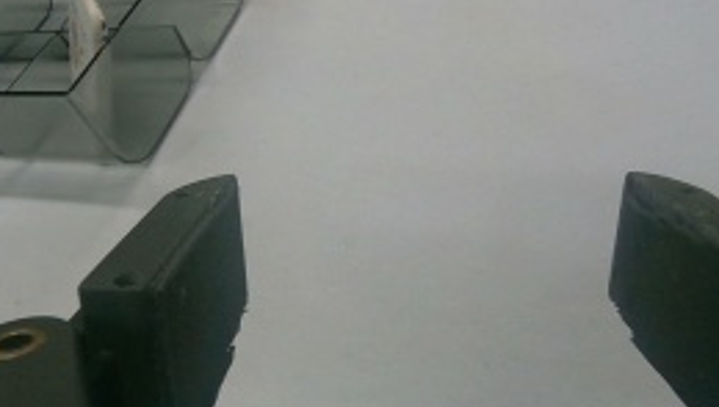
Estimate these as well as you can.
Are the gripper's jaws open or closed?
Wide open
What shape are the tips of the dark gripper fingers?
They are blocky, with flat faces and slightly curved top ends.
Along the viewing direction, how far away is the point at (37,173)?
10 in
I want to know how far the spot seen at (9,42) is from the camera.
11 in
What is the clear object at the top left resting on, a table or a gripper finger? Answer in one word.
Table
